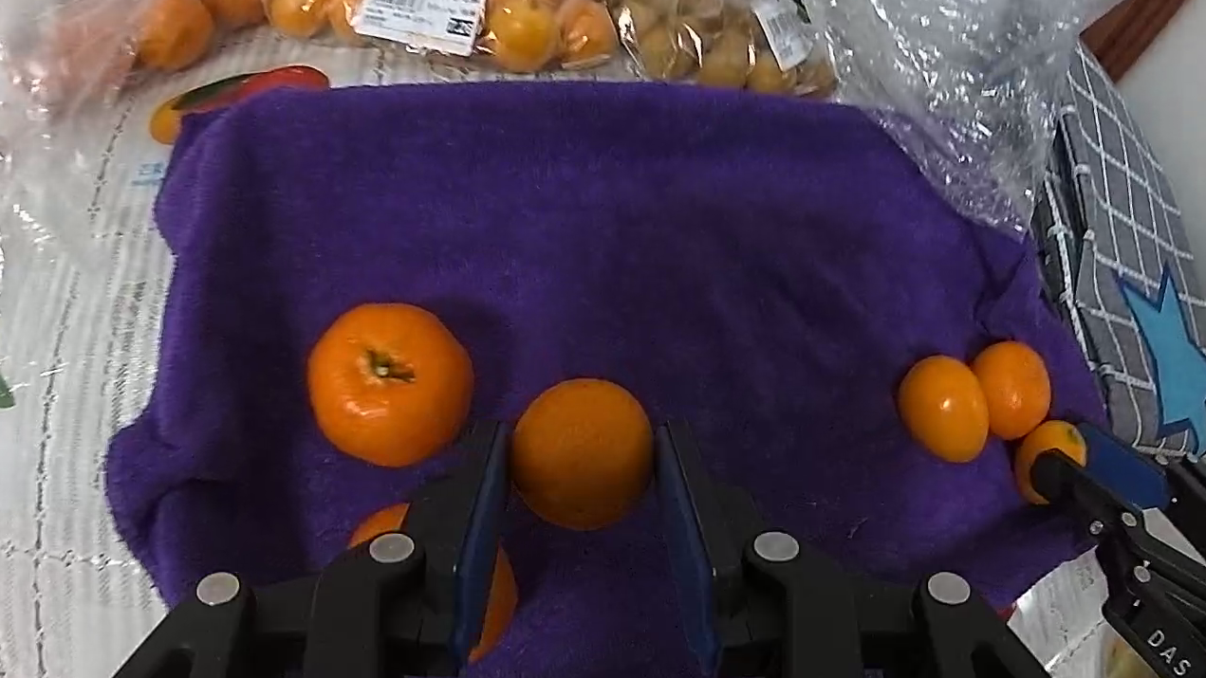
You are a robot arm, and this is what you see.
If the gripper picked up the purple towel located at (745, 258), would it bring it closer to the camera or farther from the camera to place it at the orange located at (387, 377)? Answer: closer
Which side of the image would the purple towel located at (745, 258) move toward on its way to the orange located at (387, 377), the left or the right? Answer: left
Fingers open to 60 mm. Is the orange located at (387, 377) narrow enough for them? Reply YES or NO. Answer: YES.
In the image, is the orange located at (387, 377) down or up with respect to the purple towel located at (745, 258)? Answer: down
